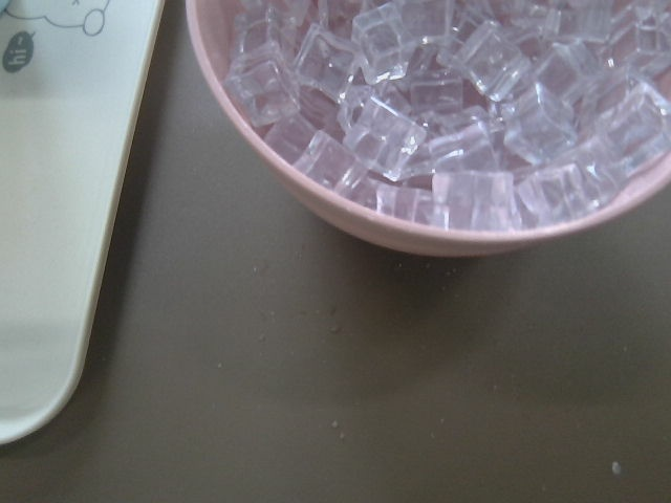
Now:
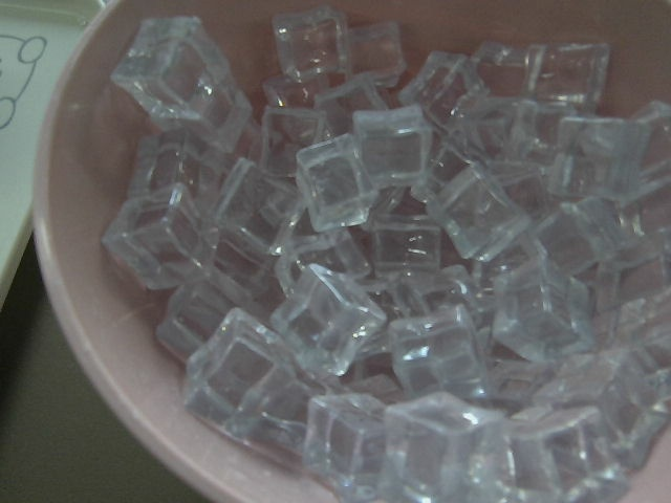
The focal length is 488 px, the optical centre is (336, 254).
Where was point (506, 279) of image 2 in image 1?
[513, 108]
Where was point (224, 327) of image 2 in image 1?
[314, 142]
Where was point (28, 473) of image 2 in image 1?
[163, 283]
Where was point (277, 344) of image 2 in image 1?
[349, 158]
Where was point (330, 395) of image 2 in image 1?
[388, 192]
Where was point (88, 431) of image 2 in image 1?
[202, 253]
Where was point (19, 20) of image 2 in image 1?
out of view
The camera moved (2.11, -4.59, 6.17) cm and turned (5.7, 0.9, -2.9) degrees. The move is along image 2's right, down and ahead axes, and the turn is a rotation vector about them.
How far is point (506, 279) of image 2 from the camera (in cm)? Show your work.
Same point in image 1: (513, 108)
Lens distortion: small
With the camera's turn undone = (513, 108) rotated by (-5.7, -0.9, 2.9) degrees = (506, 169)
Disparity in y = 169 - 279 = -110 px
Pixels from centre = 169 - 254 = -85 px
Depth = (focal length * move down - pixels from centre * move ahead) / disparity = (488 * (-4.59) - (-85) * 6.17) / (-110) = (-2239.92 - (-524.45)) / (-110) = -1715.47 / (-110) = 15.6 cm
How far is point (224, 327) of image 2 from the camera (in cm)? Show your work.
Same point in image 1: (314, 142)
Lens distortion: small
With the camera's turn undone = (314, 142) rotated by (-5.7, -0.9, 2.9) degrees = (311, 191)
Disparity in y = 191 - 327 = -136 px
Pixels from centre = 191 - 254 = -63 px
Depth = (focal length * move down - pixels from centre * move ahead) / disparity = (488 * (-4.59) - (-63) * 6.17) / (-136) = (-2239.92 - (-388.71)) / (-136) = -1851.21 / (-136) = 13.6 cm
